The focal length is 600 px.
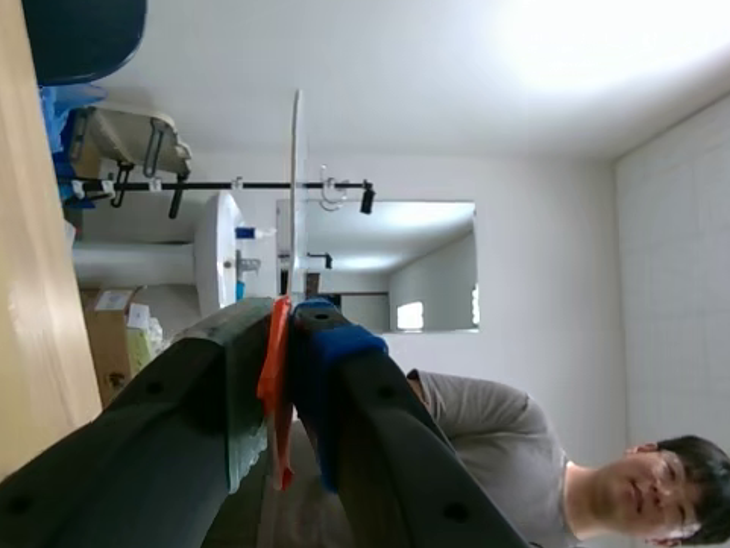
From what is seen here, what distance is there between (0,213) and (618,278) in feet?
8.52

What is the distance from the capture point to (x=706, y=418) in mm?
2131

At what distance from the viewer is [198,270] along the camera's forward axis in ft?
7.38

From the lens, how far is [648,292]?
96.17 inches

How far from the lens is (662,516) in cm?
91.3

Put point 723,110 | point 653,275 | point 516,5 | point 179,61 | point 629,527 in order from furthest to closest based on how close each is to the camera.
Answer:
1. point 653,275
2. point 723,110
3. point 179,61
4. point 516,5
5. point 629,527

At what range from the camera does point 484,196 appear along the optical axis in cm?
261.3

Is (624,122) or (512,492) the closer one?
(512,492)

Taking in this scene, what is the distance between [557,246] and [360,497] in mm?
2669

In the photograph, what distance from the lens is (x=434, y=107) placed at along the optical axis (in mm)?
2158

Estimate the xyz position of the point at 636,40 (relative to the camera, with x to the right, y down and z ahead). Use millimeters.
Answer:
(779, -670, 1750)

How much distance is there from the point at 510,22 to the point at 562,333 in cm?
139.6

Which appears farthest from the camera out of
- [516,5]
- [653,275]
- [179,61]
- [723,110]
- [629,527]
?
[653,275]

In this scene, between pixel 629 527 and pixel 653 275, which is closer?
pixel 629 527

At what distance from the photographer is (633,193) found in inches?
99.93

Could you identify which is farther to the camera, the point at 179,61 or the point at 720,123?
the point at 720,123

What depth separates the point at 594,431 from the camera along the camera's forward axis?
2.55 meters

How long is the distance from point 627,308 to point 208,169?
1.89 metres

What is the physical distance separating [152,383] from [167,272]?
2344mm

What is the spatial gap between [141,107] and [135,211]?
0.49 m

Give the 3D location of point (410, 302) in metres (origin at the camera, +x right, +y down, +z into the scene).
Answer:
(0.216, 0.140, 2.859)

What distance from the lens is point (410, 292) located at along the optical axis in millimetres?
2861

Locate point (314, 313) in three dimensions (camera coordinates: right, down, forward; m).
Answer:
(-0.010, 0.008, 0.116)
